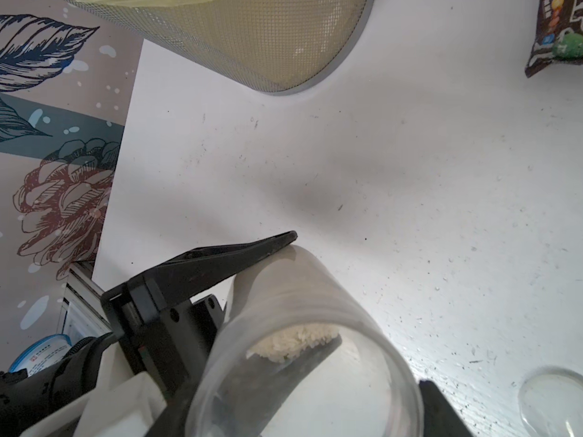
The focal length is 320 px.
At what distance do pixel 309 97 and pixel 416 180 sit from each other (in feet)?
0.522

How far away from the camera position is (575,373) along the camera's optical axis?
24.4 cm

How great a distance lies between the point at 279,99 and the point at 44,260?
53.8cm

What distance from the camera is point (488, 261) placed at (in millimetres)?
277

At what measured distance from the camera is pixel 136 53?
0.618 m

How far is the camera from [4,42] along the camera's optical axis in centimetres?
47.7

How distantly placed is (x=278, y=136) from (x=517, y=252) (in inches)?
11.11

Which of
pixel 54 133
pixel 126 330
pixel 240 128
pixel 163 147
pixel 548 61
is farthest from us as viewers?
pixel 54 133

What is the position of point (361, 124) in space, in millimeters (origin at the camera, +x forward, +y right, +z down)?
(344, 78, -96)

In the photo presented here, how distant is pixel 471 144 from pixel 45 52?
0.624 m

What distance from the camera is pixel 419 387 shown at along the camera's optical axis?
8.8cm

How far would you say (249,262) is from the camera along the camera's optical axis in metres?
0.178

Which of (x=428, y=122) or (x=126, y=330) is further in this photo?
(x=428, y=122)

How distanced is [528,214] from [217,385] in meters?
0.289

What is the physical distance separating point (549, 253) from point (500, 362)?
98mm

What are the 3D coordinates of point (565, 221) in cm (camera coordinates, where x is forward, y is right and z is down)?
(24.9, 22.7, 0.2)

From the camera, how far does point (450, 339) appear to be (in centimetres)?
29.3

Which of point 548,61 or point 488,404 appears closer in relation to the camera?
point 548,61

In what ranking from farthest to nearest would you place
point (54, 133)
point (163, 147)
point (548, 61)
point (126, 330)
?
point (54, 133)
point (163, 147)
point (548, 61)
point (126, 330)

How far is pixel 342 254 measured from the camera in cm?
35.3

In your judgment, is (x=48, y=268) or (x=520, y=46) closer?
(x=520, y=46)

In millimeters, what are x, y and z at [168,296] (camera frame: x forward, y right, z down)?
(168, -63, 38)

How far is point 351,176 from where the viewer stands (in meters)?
0.348
